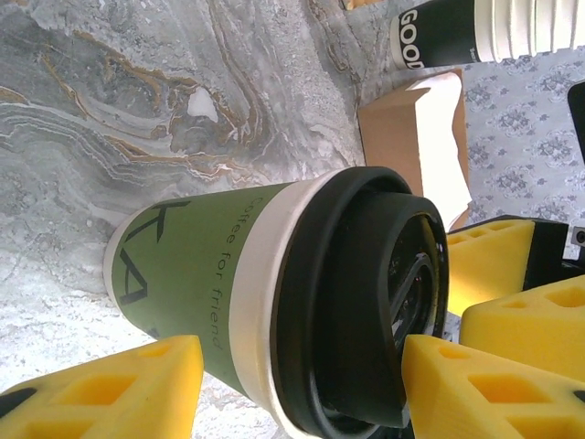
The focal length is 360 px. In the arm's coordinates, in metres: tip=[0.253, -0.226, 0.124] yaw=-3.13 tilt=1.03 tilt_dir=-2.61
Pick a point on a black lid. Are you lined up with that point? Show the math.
Black lid: pixel (364, 272)
Where the gripper would land, going straight down: (302, 355)
Error right in the picture ≈ 0.001 m
Error up in the picture ≈ 0.023 m
Picture right, in the arm's axes = (cos(yaw), sin(yaw)) = (cos(-3.13), sin(-3.13)) = (-1.000, -0.012)
Picture up, in the arm's axes = (-sin(yaw), cos(yaw)) = (0.012, -1.000)
Move = error right · picture right + error up · picture up = 0.001 · (-1.000, -0.012) + 0.023 · (0.012, -1.000) = (-0.001, -0.023) m
Goal = tip + move = (0.253, -0.226) + (-0.001, -0.023) = (0.252, -0.249) m
Length of the move = √((-0.001)² + (-0.023)²) = 0.023 m
Lined up (within 0.02 m)? 0.023 ≥ 0.02, so no
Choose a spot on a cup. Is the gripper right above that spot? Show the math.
Cup: pixel (302, 283)
Where the gripper would land, going straight down: (302, 355)
Error right in the picture ≈ -0.008 m
Error up in the picture ≈ 0.020 m
Picture right, in the arm's axes = (cos(yaw), sin(yaw)) = (cos(-3.13), sin(-3.13)) = (-1.000, -0.012)
Picture up, in the arm's axes = (-sin(yaw), cos(yaw)) = (0.012, -1.000)
Move = error right · picture right + error up · picture up = -0.008 · (-1.000, -0.012) + 0.020 · (0.012, -1.000) = (0.008, -0.020) m
Goal = tip + move = (0.253, -0.226) + (0.008, -0.020) = (0.261, -0.246) m
Length of the move = √(0.008² + (-0.020)²) = 0.022 m
Lined up (within 0.02 m)? 0.022 ≥ 0.02, so no
